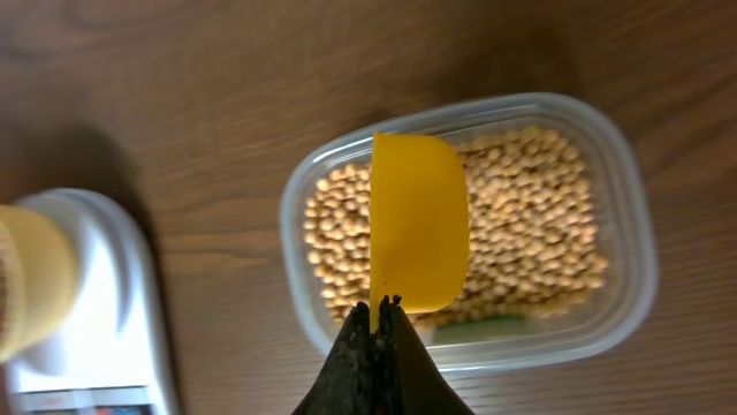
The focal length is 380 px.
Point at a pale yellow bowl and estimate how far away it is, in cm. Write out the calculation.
Location: (39, 270)
Edges: (39, 214), (39, 340)
Apparent span = 340 - 214 = 126 px
Actual span ~ 8.7 cm
Depth = focal length * actual span / apparent span = 380 * 8.7 / 126 = 26.2 cm
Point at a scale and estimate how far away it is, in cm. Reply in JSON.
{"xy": [96, 372], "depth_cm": 29.2}
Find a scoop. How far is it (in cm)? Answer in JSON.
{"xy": [428, 288], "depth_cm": 10.9}
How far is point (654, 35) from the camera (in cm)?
20.7
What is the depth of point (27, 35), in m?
0.34
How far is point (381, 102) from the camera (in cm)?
25.1
